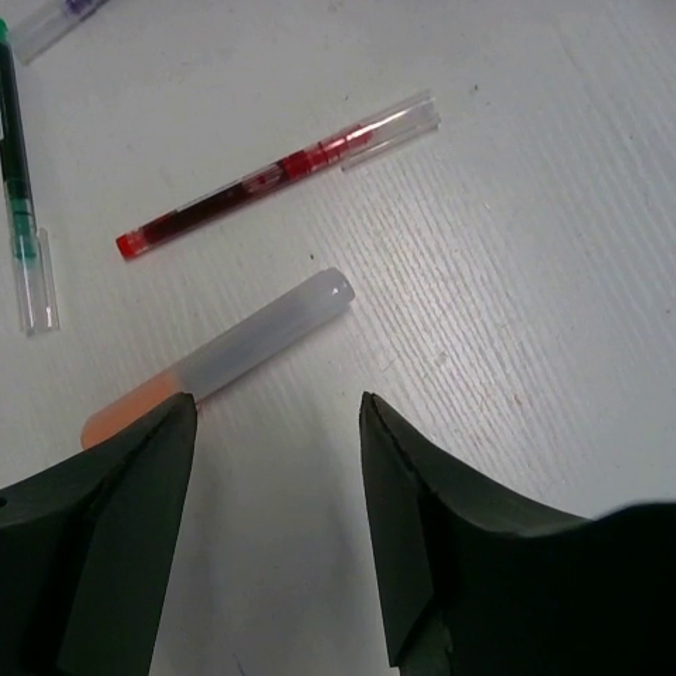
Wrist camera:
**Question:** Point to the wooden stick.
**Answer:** Not in frame.

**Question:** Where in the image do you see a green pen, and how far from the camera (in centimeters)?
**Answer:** (17, 169), 23.3 centimetres

